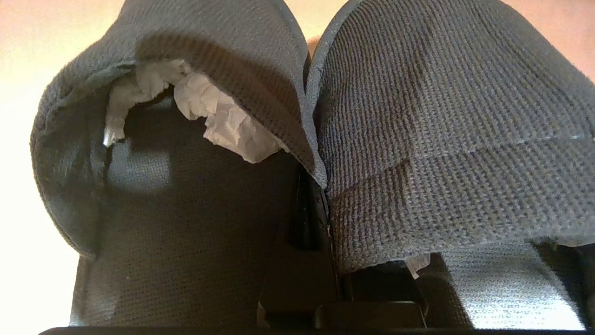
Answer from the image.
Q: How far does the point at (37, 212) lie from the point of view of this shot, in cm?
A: 20.7 cm
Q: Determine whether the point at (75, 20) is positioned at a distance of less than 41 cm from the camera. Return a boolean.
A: True
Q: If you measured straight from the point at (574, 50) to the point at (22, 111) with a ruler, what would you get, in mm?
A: 498 mm
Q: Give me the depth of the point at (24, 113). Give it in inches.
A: 8.1 in
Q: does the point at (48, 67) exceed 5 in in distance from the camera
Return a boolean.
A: True
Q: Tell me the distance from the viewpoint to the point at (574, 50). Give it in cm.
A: 31.1 cm
